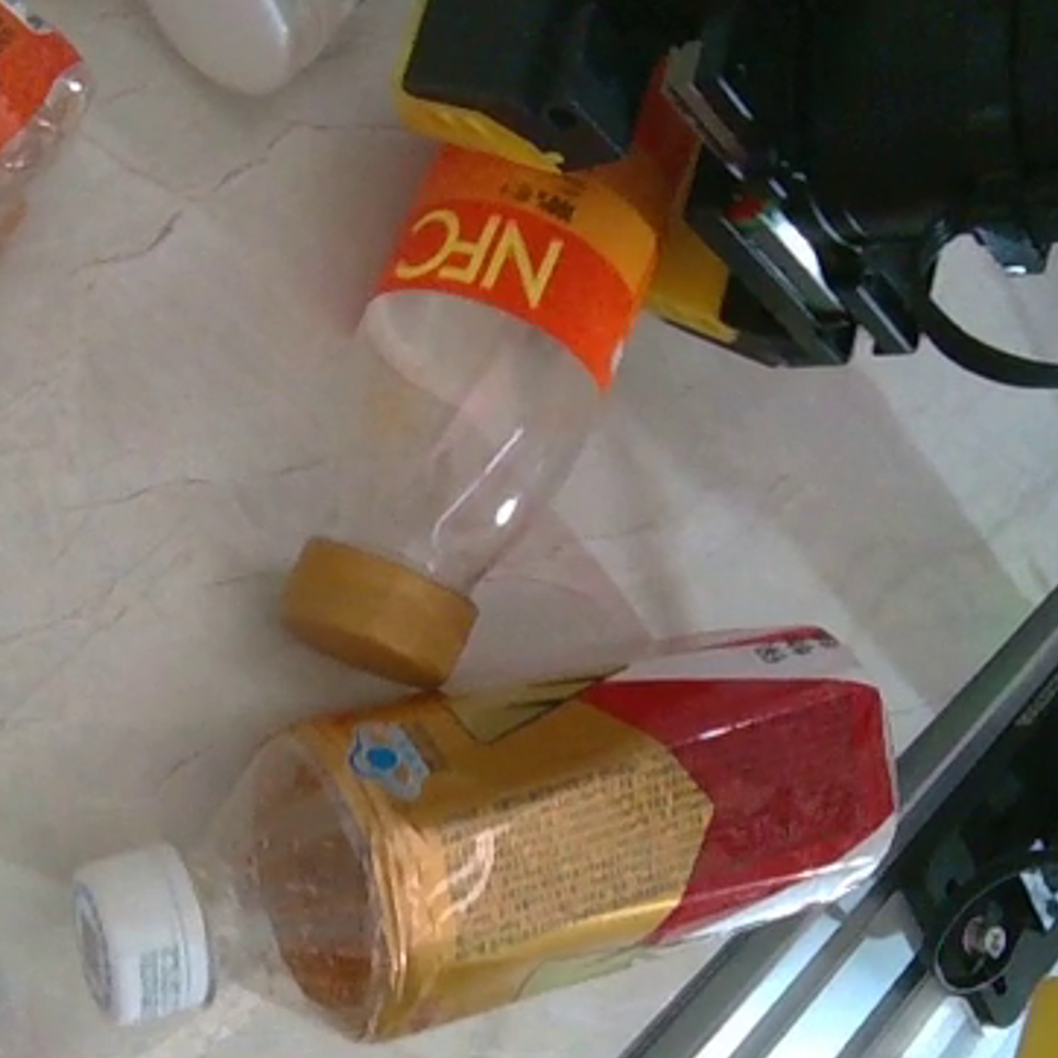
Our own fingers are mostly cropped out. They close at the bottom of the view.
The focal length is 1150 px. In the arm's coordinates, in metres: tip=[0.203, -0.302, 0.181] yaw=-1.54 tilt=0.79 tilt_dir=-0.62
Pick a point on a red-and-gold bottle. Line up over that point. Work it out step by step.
Red-and-gold bottle: pixel (597, 822)
Going straight down, the gripper lands at: (15, 885)
Gap right in the image ≈ 0.095 m
Gap up in the image ≈ 0.012 m
Image right, in the arm's axes = (cos(yaw), sin(yaw)) = (cos(-1.54), sin(-1.54)) = (0.031, -1.000)
Image up, in the arm's axes = (-sin(yaw), cos(yaw)) = (1.000, 0.031)
Move = gap right × image right + gap up × image up = 0.095 × (0.031, -1.000) + 0.012 × (1.000, 0.031) = (0.015, -0.095) m
New position = tip + move = (0.203, -0.302) + (0.015, -0.095) = (0.218, -0.397) m
Length of the move = √(0.015² + (-0.095)²) = 0.096 m
Already lined up (within 0.02 m)? 0.096 ≥ 0.02, so no
